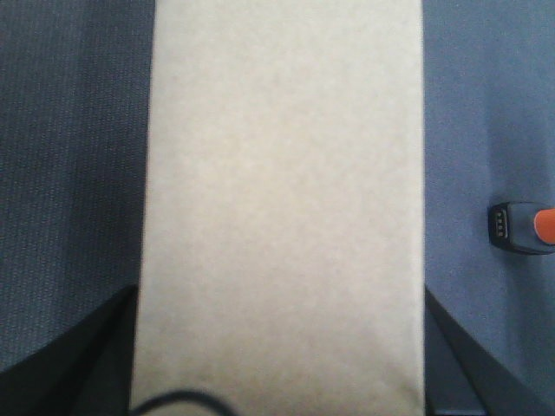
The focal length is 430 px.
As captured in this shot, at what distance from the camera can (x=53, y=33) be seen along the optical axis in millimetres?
253

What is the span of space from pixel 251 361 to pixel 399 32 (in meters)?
0.066

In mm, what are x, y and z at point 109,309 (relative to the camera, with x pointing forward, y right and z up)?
(91, -34, -25)

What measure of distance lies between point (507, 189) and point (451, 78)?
131mm

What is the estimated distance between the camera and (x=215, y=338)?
73mm

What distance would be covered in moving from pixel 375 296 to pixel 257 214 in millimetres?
25

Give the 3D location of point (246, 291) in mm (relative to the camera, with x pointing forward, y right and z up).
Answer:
(75, -4, -17)

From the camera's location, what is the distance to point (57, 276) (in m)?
0.233

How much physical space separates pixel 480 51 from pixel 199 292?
0.495 metres

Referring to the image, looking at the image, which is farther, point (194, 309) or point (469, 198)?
point (469, 198)

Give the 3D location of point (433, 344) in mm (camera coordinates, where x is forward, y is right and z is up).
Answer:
(80, 30, -28)

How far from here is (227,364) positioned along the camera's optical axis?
0.236 feet

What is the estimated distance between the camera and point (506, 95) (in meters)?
0.485

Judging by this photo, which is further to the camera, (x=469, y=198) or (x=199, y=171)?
(x=469, y=198)

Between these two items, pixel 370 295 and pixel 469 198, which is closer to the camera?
pixel 370 295

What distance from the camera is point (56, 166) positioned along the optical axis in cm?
24.2

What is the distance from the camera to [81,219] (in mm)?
243

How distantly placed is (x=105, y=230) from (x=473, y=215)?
334 millimetres

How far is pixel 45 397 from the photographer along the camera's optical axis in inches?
2.49

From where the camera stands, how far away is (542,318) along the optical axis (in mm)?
448
